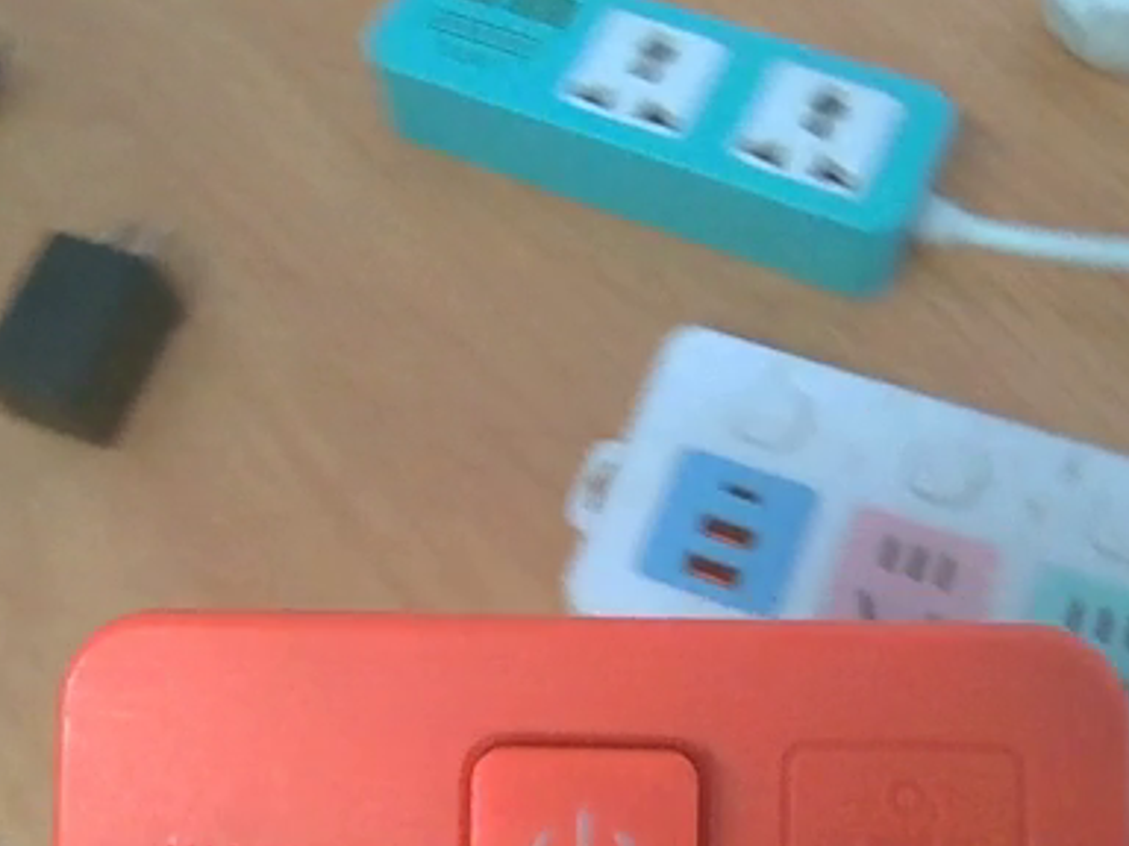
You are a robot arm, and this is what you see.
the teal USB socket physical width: 0.057 meters.
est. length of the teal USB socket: 0.160 meters.
